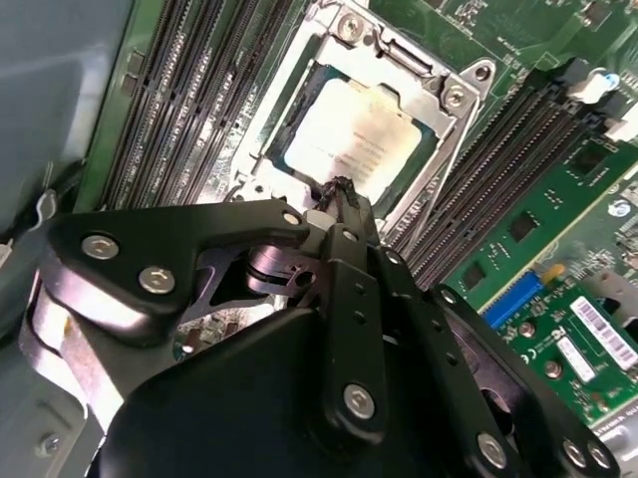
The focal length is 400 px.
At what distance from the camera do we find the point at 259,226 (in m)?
0.106

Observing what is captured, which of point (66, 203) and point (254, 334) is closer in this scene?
point (254, 334)

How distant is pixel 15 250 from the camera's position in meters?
0.146

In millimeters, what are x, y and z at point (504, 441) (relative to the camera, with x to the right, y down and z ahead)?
(34, 37, 71)

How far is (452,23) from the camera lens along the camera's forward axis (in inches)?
5.44

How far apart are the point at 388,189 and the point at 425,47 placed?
0.056 m

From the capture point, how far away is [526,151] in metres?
0.157

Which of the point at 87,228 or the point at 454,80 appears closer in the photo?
the point at 87,228

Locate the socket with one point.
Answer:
(455, 95)

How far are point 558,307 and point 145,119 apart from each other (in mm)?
192

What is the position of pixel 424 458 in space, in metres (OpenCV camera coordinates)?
(0.019, 0.039, 0.068)

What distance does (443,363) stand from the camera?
0.271ft

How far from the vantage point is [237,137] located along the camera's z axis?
15.8 cm

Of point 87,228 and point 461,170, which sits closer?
point 87,228

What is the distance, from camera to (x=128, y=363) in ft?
0.224

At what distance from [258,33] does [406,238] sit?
10.5 cm

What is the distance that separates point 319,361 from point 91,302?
0.138 ft

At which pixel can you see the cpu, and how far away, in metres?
(350, 135), 0.151 metres

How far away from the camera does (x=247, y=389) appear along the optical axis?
66 millimetres
